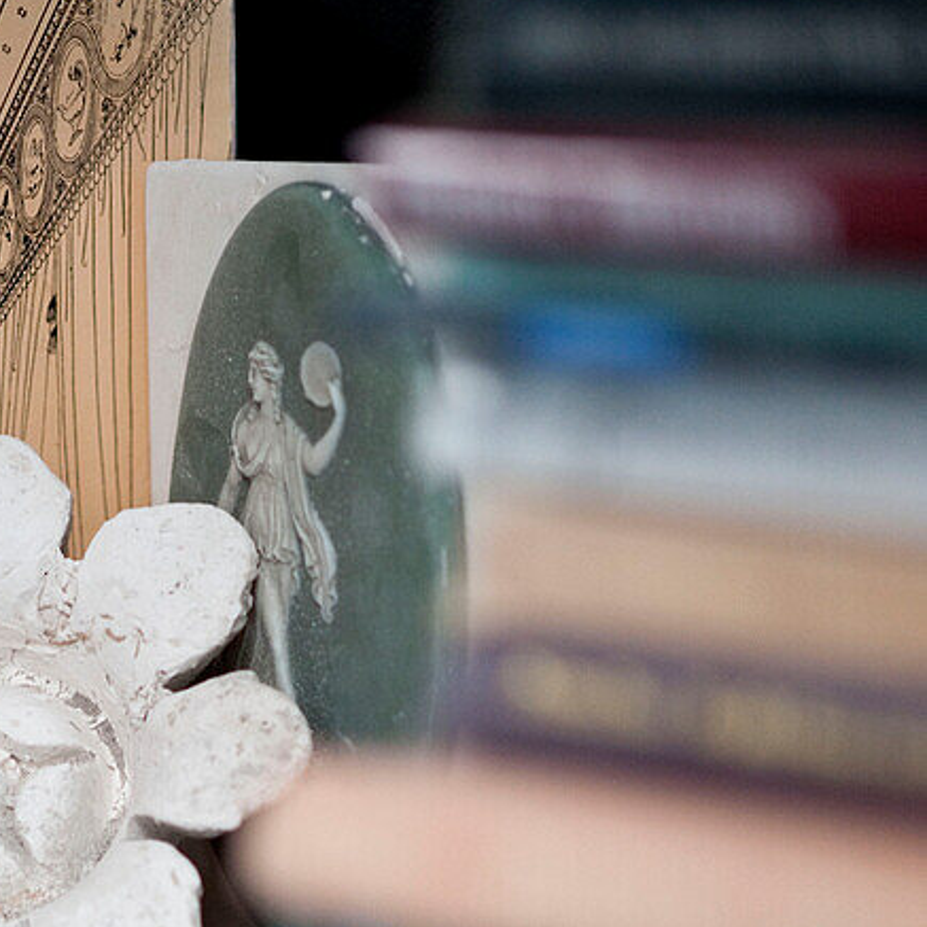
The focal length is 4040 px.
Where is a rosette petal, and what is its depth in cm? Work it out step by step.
Pixel: (162, 592)
Opposite edges: (113, 673), (221, 510)
Apparent size = sqrt((221 - 113)**2 + (673 - 510)**2) = 196 px
True size ~ 5.4 cm
Distance from the camera = focal length * true size / apparent size = 4040 * 5.4 / 196 = 111.3 cm
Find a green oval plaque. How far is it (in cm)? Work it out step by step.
Pixel: (325, 461)
Opposite edges: (278, 191), (372, 737)
Apparent size = sqrt((372 - 278)**2 + (737 - 191)**2) = 554 px
True size ~ 15.3 cm
Distance from the camera = focal length * true size / apparent size = 4040 * 15.3 / 554 = 111.6 cm
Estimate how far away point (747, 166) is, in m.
0.78
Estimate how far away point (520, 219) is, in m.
0.81
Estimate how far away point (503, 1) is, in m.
0.82
